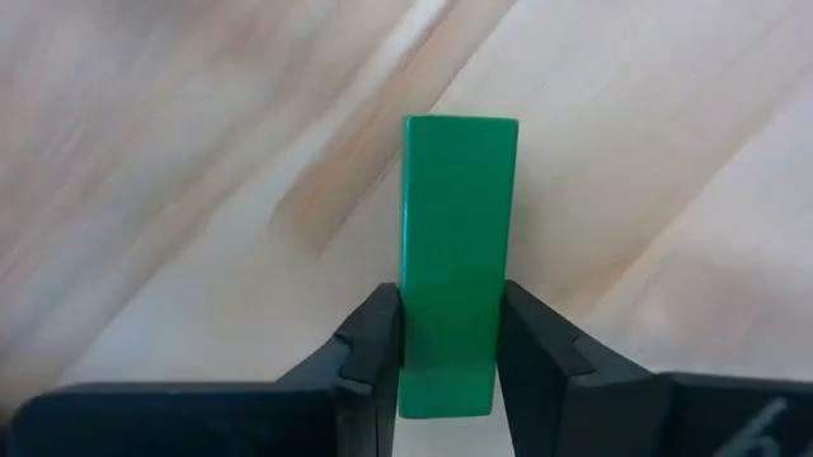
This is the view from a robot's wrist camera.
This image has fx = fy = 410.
<question>I'm curious how wide the green bar is. I need it in cm. No need to be exact. Use a full sentence.</question>
<answer>To fit around the green bar, the fingers should spread 2 cm.</answer>
<question>How long is the green bar in reality, in cm? No need to be exact. Use a full sentence.</question>
<answer>At its longest, the green bar measures roughly 7 cm.</answer>
